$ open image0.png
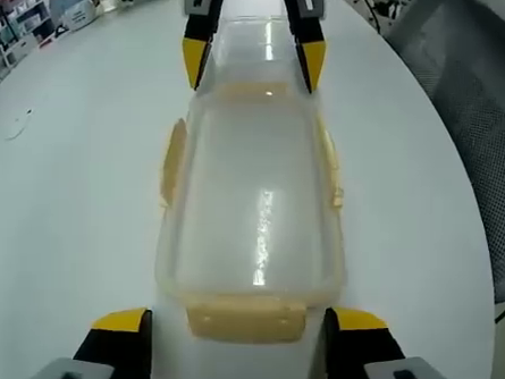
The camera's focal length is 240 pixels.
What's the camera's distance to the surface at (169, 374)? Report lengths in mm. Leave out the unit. 100
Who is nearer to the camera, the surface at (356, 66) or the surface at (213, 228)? surface at (213, 228)
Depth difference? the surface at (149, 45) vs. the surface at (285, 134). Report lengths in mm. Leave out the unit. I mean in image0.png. 115
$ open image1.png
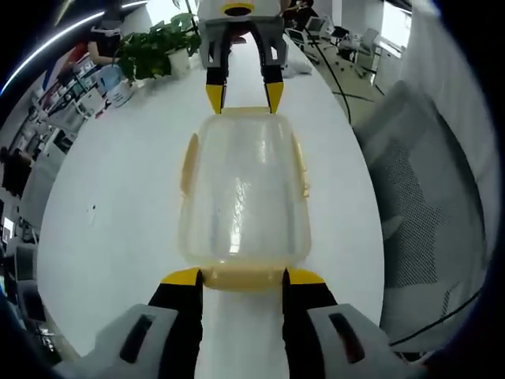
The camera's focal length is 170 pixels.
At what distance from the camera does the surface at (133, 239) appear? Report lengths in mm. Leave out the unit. 231
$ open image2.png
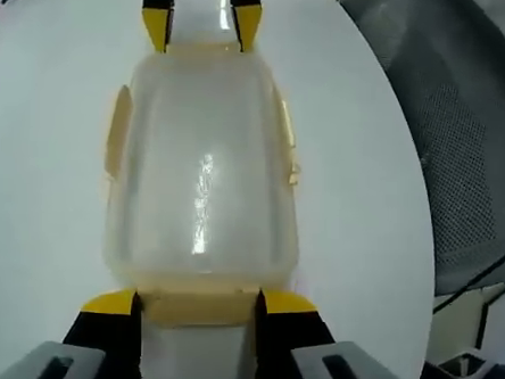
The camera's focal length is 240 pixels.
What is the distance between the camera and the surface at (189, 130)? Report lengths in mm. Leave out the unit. 163
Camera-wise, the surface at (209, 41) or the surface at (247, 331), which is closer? surface at (247, 331)
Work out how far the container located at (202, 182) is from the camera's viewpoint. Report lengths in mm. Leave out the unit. 150
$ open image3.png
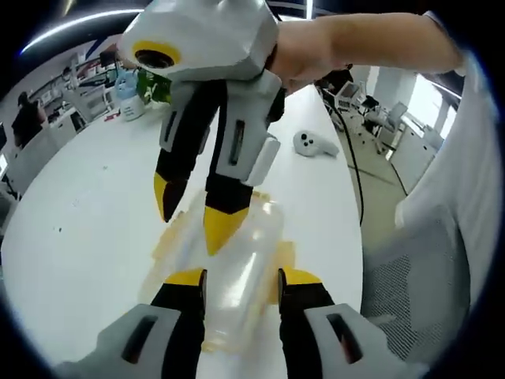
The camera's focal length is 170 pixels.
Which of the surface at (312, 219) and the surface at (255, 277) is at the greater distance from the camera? surface at (312, 219)
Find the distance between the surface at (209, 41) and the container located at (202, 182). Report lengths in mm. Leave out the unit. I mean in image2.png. 157
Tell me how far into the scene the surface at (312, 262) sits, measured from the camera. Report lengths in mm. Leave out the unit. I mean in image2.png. 149
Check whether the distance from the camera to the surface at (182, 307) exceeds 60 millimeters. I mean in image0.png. Yes.
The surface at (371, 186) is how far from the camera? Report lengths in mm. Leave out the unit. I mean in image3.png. 1616
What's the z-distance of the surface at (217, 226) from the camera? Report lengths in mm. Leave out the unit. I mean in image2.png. 141
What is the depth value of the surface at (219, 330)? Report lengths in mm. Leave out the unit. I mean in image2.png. 126
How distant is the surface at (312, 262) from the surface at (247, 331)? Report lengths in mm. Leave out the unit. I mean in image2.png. 59
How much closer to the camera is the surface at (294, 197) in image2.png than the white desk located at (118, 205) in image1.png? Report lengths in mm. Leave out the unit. 103
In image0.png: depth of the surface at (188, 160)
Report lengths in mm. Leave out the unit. 174
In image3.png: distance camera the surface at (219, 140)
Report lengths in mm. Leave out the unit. 99
